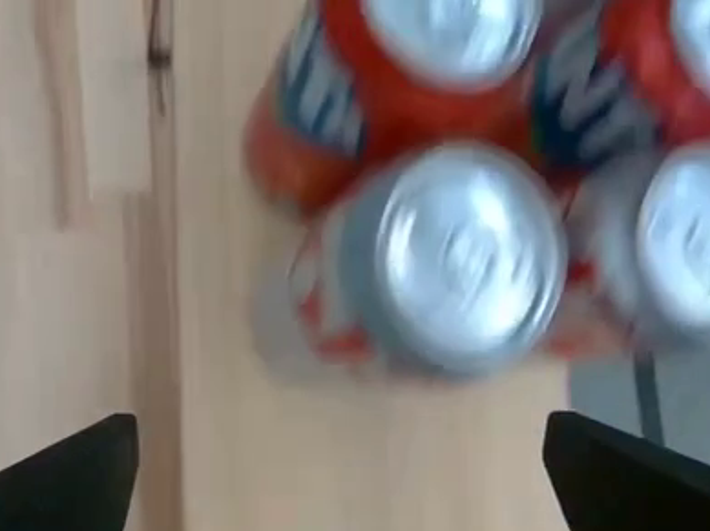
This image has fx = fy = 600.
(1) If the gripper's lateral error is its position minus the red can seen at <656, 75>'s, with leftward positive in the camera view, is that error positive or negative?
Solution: positive
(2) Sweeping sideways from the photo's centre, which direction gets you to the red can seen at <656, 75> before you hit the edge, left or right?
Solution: right
